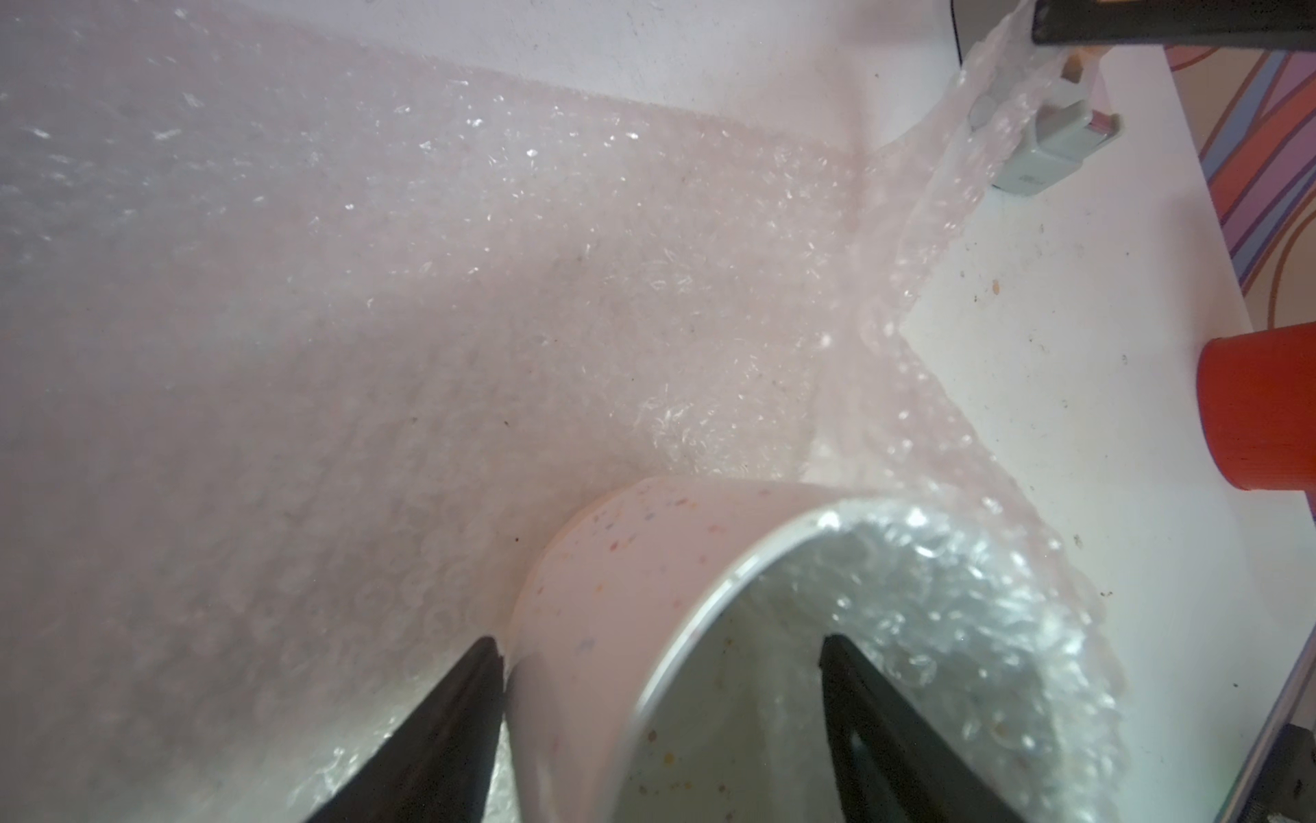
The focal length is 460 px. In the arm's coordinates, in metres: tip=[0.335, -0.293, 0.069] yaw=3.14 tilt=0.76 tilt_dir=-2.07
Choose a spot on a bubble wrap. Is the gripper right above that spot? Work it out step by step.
Bubble wrap: at (395, 298)
Spot straight below the gripper: (591, 610)
Offset right in the picture ≈ -0.059 m
Offset up in the picture ≈ 0.083 m
Picture right, in the arm's axes = (cos(yaw), sin(yaw)) = (cos(3.14), sin(3.14)) = (-1.000, 0.002)
Picture up, in the arm's axes = (-sin(yaw), cos(yaw)) = (-0.002, -1.000)
Move = offset right × picture right + offset up × picture up = -0.059 × (-1.000, 0.002) + 0.083 × (-0.002, -1.000) = (0.059, -0.083) m
New position = tip + move = (0.335, -0.293) + (0.059, -0.083) = (0.394, -0.376) m
Length of the move = √(0.059² + (-0.083)²) = 0.102 m
Lined up (within 0.02 m)? 0.102 ≥ 0.02, so no
